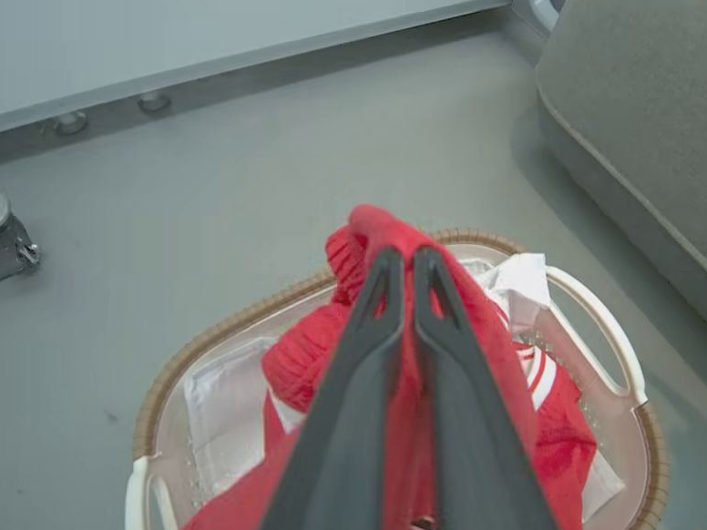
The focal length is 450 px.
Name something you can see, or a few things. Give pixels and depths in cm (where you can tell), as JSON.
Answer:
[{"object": "basket", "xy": [632, 372], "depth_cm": 26.6}, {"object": "red clothing", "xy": [369, 234]}]

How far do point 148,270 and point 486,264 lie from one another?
348 mm

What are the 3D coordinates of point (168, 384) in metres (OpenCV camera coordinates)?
(-0.109, 0.071, 0.280)

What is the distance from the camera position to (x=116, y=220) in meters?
0.51

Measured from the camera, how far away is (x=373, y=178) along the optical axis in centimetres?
54.8

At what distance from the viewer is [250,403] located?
0.32m

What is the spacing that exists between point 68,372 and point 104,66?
1.041 feet

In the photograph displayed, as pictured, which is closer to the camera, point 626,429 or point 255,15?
point 626,429

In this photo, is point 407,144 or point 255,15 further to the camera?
point 407,144

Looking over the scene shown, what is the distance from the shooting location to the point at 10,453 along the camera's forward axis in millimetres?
401

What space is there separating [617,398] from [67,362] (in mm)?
466

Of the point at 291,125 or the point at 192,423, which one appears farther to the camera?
the point at 291,125

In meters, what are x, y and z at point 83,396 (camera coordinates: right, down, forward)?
(-0.240, 0.117, 0.424)

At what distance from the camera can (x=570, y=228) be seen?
518 mm

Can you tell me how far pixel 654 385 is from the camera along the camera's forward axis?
1.404 ft

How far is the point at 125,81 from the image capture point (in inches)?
20.11

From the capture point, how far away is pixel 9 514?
1.246 ft

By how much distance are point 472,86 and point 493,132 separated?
96mm
